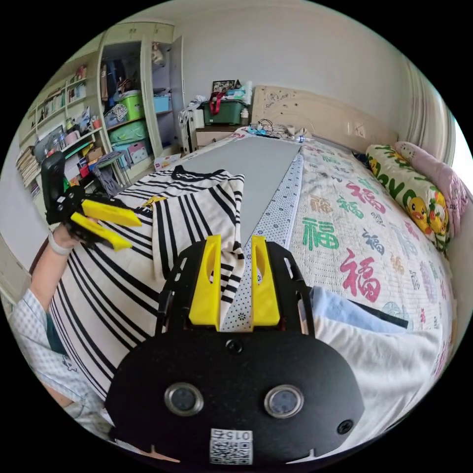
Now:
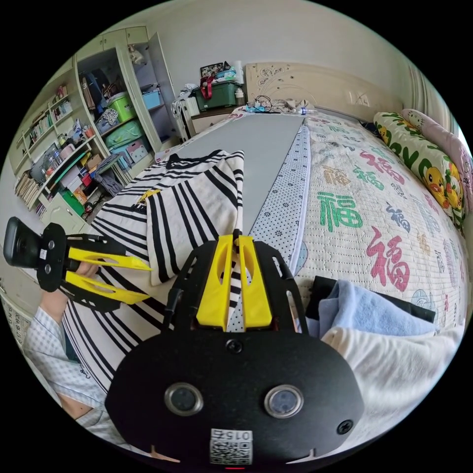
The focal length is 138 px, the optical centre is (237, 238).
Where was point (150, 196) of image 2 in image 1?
[157, 202]
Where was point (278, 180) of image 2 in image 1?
[271, 204]
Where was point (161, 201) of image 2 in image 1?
[167, 208]
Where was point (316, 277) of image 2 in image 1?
hidden
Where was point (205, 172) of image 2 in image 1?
[209, 189]
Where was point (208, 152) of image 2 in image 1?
[212, 170]
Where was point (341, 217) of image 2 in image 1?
[321, 239]
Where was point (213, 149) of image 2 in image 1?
[217, 167]
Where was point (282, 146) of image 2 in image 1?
[277, 173]
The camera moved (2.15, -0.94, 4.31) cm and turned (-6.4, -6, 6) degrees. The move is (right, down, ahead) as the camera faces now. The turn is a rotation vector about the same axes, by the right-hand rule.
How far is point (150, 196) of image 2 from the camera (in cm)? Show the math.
Match in image 1: (157, 202)
Lens distortion: too large to triangulate
Depth: about 29.0 cm
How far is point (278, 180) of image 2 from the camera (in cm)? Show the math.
Match in image 1: (271, 204)
Lens distortion: too large to triangulate
Depth: about 27.4 cm
